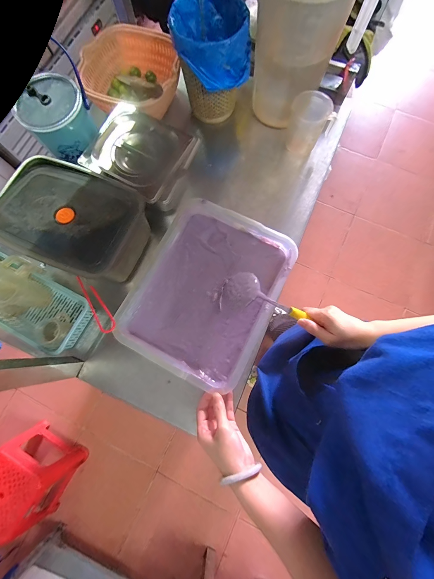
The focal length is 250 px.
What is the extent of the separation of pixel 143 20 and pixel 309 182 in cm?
174.3

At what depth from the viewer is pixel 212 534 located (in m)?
1.091

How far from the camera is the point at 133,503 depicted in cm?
111.8

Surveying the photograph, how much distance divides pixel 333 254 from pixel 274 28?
1.164 meters

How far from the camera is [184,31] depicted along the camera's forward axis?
18.42 inches

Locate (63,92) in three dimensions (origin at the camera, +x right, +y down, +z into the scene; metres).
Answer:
(-0.273, -0.351, 0.446)

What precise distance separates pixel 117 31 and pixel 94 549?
5.754 ft

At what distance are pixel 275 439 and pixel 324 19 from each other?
0.704m

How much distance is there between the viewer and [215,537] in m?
1.087

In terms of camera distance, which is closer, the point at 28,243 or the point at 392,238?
the point at 28,243

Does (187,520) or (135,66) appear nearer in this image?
(135,66)

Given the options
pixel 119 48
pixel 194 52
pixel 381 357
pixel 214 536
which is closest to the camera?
pixel 381 357

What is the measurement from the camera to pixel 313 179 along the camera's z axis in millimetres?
567

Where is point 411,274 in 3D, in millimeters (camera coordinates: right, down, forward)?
(1097, -85, 1413)

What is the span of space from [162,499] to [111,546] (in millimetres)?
249

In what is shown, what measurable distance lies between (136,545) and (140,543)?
0.055 feet

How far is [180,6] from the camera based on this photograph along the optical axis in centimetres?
46.4

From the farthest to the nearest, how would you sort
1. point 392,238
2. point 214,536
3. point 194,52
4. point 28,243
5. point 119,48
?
1. point 392,238
2. point 214,536
3. point 119,48
4. point 194,52
5. point 28,243

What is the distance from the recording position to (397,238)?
141.2 cm

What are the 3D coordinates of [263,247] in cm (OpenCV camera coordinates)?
(9.1, -8.4, 49.5)

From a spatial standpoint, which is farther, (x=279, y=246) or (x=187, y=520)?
(x=187, y=520)

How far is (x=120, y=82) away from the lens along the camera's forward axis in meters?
0.600

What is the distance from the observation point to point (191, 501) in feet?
3.750
